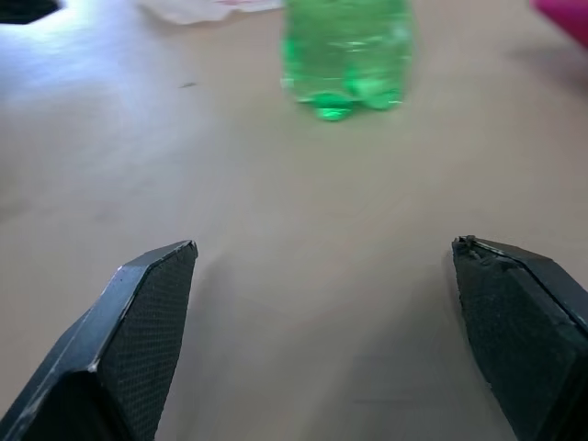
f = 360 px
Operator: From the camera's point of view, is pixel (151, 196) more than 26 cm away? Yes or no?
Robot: no
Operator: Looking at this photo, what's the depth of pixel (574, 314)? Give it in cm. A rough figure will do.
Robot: 6 cm
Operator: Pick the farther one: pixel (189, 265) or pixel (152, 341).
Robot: pixel (189, 265)
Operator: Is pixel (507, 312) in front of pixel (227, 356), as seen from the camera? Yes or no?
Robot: yes
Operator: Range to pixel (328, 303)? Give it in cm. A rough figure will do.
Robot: 11 cm
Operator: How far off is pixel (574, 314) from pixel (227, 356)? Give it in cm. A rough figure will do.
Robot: 7 cm
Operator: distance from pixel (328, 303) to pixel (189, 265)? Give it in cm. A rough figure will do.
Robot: 4 cm
